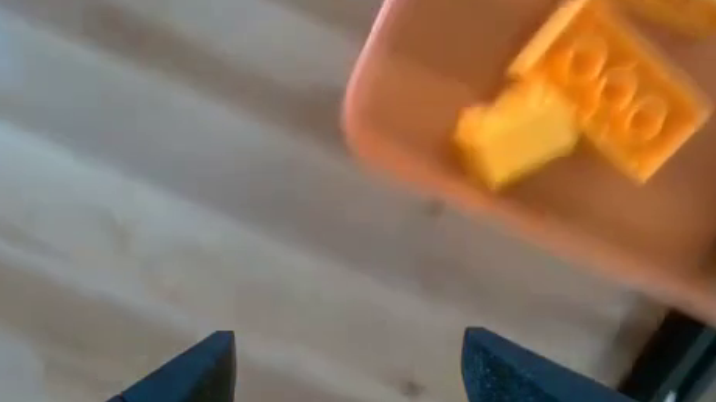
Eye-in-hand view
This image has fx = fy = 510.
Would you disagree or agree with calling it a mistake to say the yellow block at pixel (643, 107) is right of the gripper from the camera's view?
Disagree.
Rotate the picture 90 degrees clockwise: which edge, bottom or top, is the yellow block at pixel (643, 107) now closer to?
Bottom.
